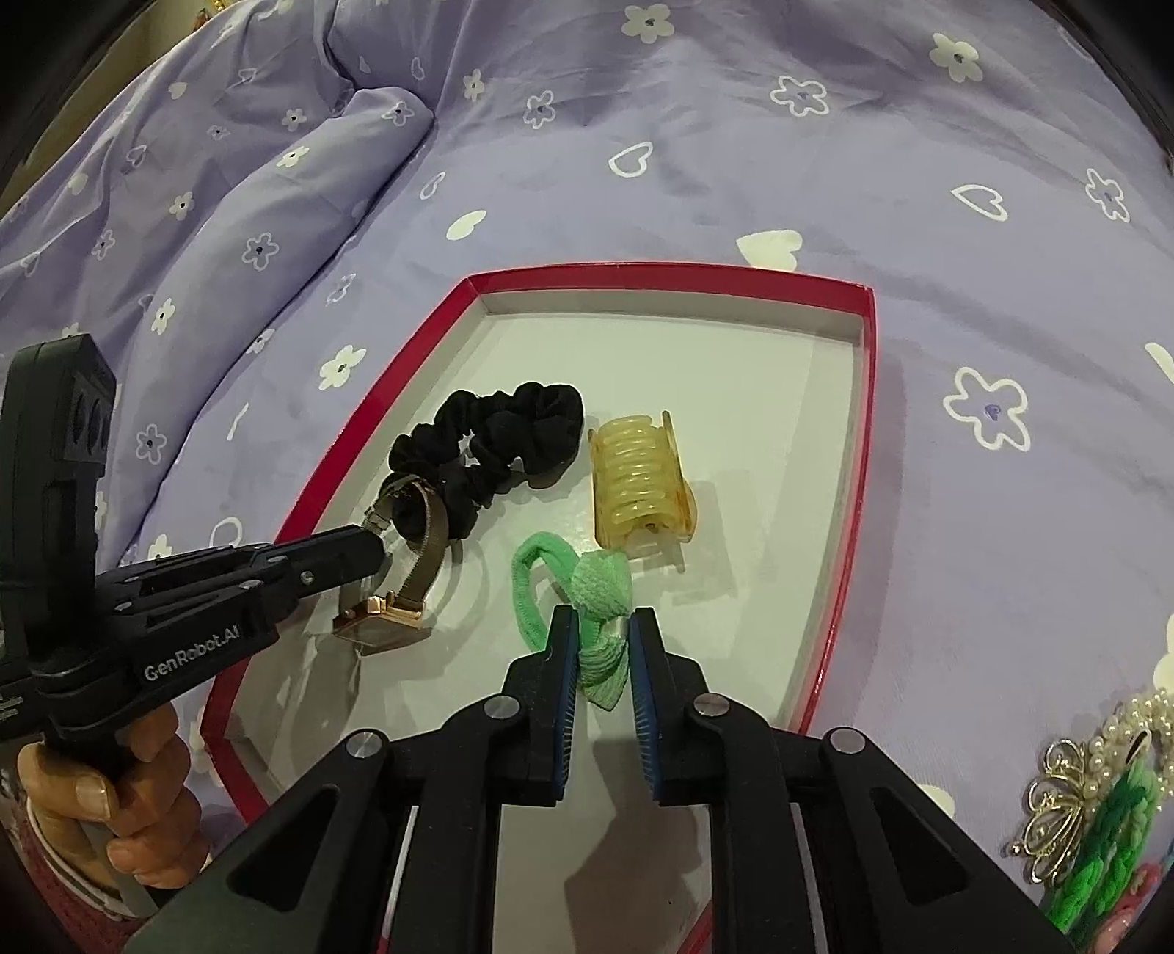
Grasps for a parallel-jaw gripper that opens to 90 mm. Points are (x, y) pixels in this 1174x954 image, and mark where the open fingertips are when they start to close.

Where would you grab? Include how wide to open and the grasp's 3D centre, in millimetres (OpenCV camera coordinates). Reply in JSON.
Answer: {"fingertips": [[396, 586], [422, 666]], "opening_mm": 36, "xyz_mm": [-68, 44, 150]}

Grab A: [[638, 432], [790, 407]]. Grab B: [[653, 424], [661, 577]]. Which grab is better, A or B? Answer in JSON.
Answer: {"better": "B", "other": "slips"}

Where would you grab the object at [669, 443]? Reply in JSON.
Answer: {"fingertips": [[575, 509], [722, 480]]}

